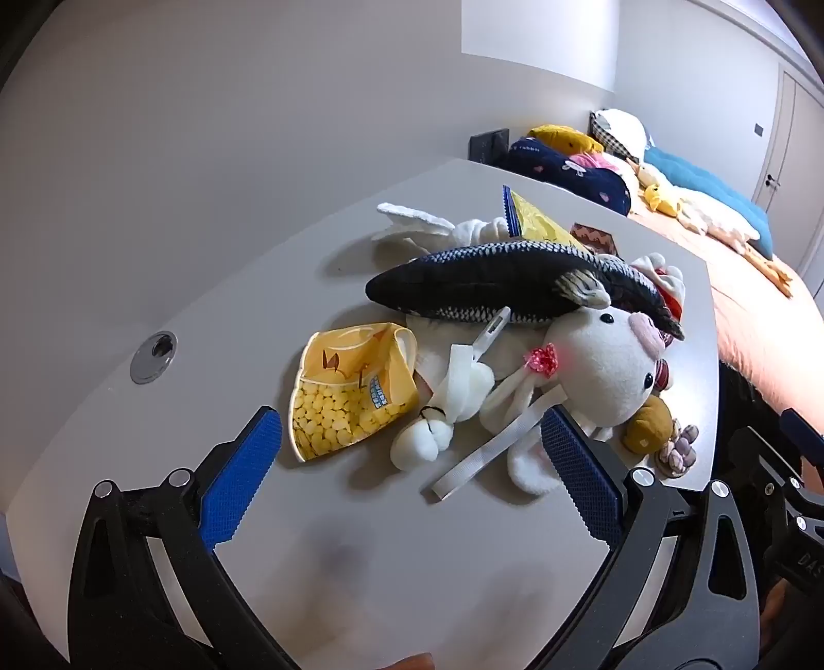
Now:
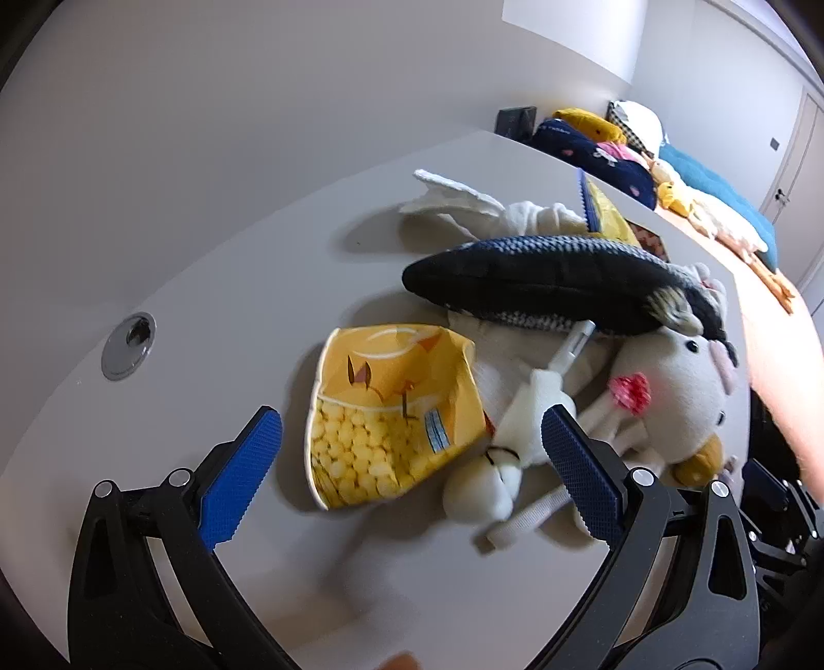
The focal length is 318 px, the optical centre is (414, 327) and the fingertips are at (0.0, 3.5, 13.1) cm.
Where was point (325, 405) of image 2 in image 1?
[305, 384]
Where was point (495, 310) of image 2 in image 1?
[434, 308]
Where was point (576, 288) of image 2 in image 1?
[493, 282]
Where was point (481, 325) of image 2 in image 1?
[431, 323]
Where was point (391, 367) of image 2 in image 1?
[353, 355]
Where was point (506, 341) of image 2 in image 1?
[451, 334]
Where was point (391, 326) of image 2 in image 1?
[356, 326]
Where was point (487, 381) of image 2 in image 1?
[432, 364]
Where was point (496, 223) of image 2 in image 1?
[446, 241]
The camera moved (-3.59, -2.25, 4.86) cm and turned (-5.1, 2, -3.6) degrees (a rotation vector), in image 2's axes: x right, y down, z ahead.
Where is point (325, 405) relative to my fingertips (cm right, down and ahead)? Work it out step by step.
Match in image 1: (305, 384)
Lens distortion: small
Without the rotation = (305, 384) rotated by (5.1, -2, 3.6) degrees = (291, 348)
Disparity in y = 348 - 405 = -57 px
Pixels from centre = 348 - 327 = 21 px
Depth = (focal length * move down - pixels from centre * move ahead) / disparity = (318 * (-2.25) - 21 * 4.86) / (-57) = (-715.5 - 102.06) / (-57) = -817.56 / (-57) = 14.3 cm
Right of the camera ~ -4.2 cm
Down from the camera ~ 3.7 cm
From the fingertips = (right, down, depth) - fingertips = (-4.2, 3.7, 14.3) - (0.0, 3.5, 13.1) = (-4.2, 0.2, 1.2) cm
Between the fingers? maybe
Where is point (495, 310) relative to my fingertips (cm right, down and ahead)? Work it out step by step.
Match in image 1: (434, 308)
Lens distortion: small
Without the rotation = (434, 308) rotated by (5.1, -2, 3.6) degrees = (425, 280)
Disparity in x = 425 - 495 = -70 px
Pixels from centre = 425 - 414 = 11 px
Depth = (focal length * move right - pixels from centre * move ahead) / disparity = (318 * (-3.59) - 11 * 4.86) / (-70) = (-1141.62 - 53.46) / (-70) = -1195.08 / (-70) = 17.1 cm
Right of the camera = (x - centre x) * depth / focal length = (495 - 414) * 17.1 / 318 = 4.4 cm
Down from the camera = (y - centre y) * depth / focal length = (310 - 327) * 17.1 / 318 = -0.9 cm
From the fingertips = (right, down, depth) - fingertips = (4.4, -0.9, 17.1) - (0.0, 3.5, 13.1) = (4.4, -4.4, 4.0) cm
Between the fingers? no
